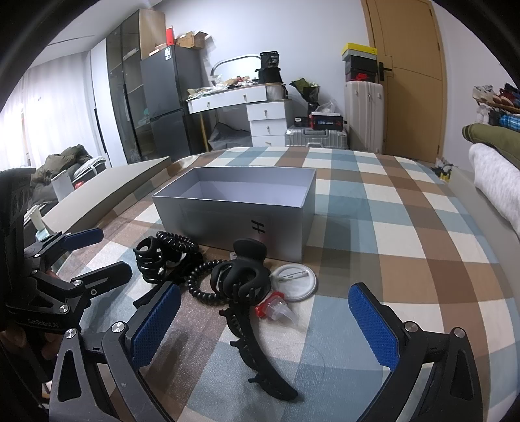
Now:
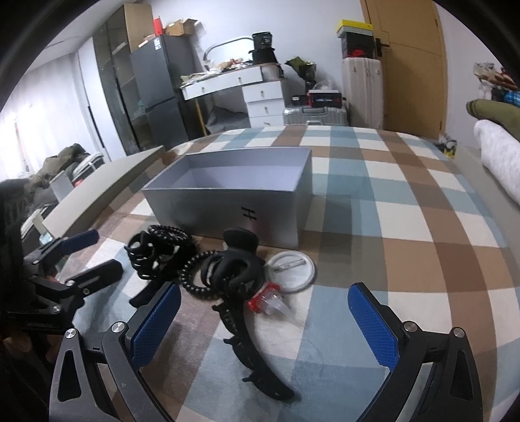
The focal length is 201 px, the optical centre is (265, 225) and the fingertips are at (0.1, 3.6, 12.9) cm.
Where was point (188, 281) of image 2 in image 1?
[194, 287]
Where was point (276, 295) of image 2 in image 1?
[281, 302]
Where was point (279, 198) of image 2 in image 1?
[286, 214]
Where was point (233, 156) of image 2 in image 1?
[240, 172]
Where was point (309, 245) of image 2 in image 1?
[311, 259]
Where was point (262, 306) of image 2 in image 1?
[267, 312]
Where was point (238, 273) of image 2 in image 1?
[246, 281]
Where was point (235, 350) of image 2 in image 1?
[241, 352]
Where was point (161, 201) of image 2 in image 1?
[170, 209]
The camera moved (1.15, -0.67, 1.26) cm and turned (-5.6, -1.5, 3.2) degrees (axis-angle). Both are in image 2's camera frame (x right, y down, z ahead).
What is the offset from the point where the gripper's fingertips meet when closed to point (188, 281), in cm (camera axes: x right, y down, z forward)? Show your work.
Match in image 1: (194, 287)
Lens distortion: too large to triangulate
Depth by eye ≈ 16.7 cm
Right of the camera ≈ -7.0 cm
Down from the camera ≈ 5.1 cm
From the fingertips = (right, down, depth) - fingertips = (-7.0, 5.1, 16.7) - (0.1, 3.6, 12.9) = (-7.1, 1.5, 3.8) cm
Between the fingers? no
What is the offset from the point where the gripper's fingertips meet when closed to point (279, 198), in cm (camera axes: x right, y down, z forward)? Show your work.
Match in image 1: (286, 214)
Lens distortion: too large to triangulate
Depth by eye ≈ 15.1 cm
Right of the camera = (x - centre x) · depth / focal length = (279 - 265) · 15.1 / 201 = 1.1 cm
Down from the camera = (y - centre y) · depth / focal length = (198 - 225) · 15.1 / 201 = -2.0 cm
From the fingertips = (right, down, depth) - fingertips = (1.1, -2.0, 15.1) - (0.1, 3.6, 12.9) = (1.0, -5.6, 2.2) cm
Between the fingers? no
